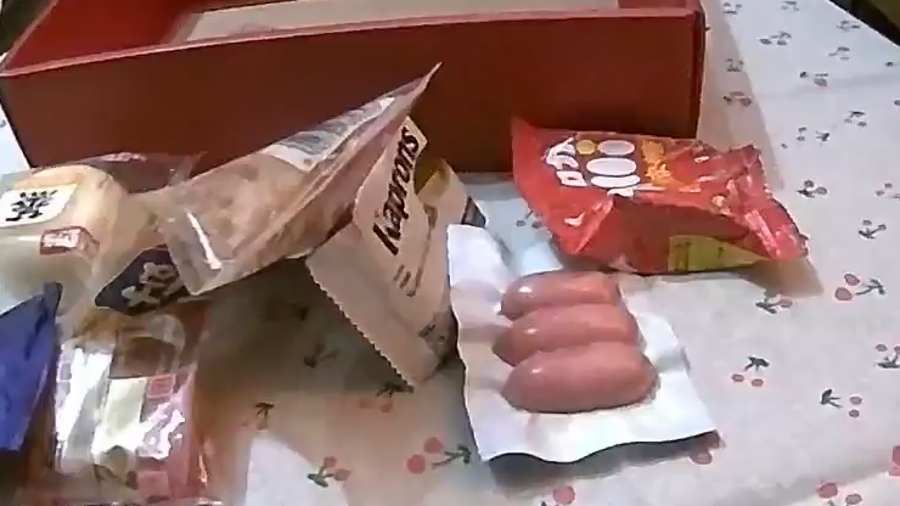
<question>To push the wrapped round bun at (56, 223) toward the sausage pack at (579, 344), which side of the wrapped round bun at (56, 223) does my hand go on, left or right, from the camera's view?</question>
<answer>left</answer>
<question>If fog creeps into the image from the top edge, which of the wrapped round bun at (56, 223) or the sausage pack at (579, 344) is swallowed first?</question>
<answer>the wrapped round bun</answer>
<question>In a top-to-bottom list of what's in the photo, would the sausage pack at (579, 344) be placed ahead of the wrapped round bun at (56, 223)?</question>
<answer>no</answer>
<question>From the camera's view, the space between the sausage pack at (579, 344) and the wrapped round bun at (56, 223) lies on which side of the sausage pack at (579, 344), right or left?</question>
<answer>left</answer>
